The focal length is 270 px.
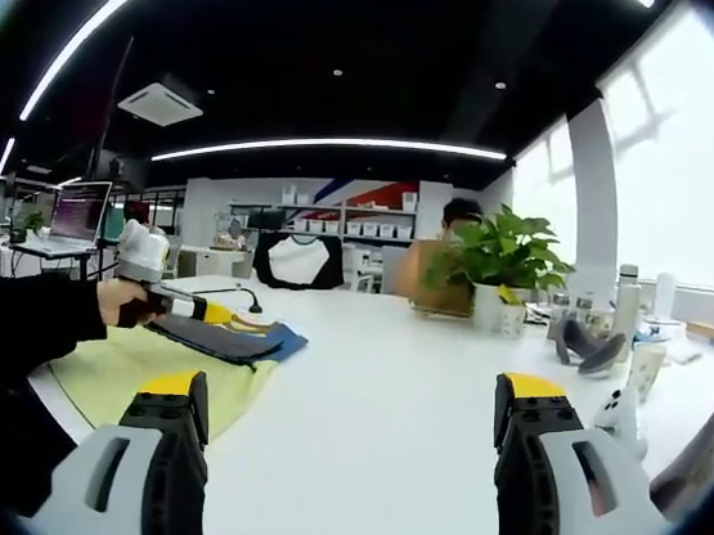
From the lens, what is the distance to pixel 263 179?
17.997 ft

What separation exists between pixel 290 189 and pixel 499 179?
417.9 centimetres

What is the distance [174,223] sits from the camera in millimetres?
5397

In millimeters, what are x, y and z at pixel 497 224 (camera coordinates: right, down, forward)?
(405, -120, 704)

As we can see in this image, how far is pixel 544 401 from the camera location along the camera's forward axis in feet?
0.241

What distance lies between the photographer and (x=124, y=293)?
257mm

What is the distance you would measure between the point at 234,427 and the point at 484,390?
336 mm

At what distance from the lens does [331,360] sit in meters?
0.439

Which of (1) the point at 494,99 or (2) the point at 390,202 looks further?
(2) the point at 390,202

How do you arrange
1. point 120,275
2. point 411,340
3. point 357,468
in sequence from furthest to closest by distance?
1. point 411,340
2. point 120,275
3. point 357,468

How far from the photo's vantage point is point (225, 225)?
5.411 m

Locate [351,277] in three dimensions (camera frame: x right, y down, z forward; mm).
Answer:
(-52, 97, 2726)

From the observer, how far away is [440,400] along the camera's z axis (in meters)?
0.321

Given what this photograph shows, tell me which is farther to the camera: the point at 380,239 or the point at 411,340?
the point at 380,239

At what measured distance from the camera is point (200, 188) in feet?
17.952

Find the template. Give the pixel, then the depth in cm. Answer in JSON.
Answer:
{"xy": [220, 340], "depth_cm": 43.3}

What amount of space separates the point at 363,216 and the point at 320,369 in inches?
197.59

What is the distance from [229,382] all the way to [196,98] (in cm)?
347.8
